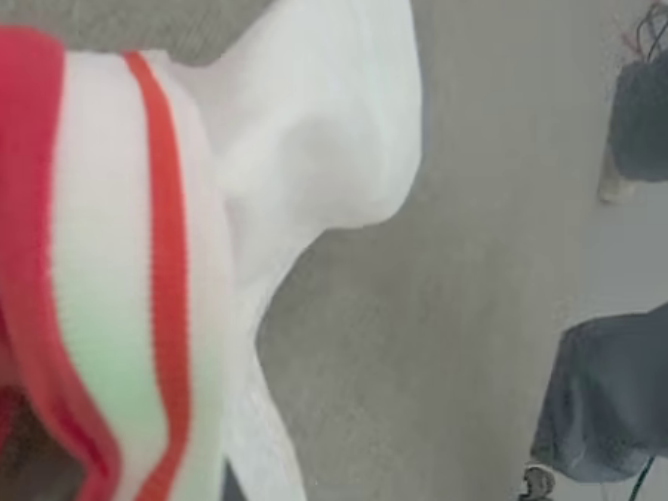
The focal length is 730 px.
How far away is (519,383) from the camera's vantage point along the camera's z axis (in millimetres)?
348

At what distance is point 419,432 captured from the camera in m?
0.295

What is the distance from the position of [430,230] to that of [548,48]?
0.154 meters

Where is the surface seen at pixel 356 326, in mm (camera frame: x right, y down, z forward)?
(7, 28, 280)

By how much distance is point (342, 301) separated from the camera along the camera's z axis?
276 mm

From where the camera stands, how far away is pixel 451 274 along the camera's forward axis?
1.066ft

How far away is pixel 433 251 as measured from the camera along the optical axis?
12.59 inches

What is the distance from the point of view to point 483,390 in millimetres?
328

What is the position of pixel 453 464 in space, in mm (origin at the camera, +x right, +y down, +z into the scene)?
(44, 83, 307)

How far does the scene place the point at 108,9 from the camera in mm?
223

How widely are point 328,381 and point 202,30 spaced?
0.129 meters

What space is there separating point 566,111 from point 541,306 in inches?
4.34

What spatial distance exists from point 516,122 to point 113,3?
218mm

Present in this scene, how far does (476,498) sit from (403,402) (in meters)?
0.054

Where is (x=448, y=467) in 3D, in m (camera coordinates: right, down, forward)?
(0.041, 0.083, 0.304)

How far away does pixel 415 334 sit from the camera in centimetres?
30.3

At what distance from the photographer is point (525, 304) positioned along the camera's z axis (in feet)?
1.181
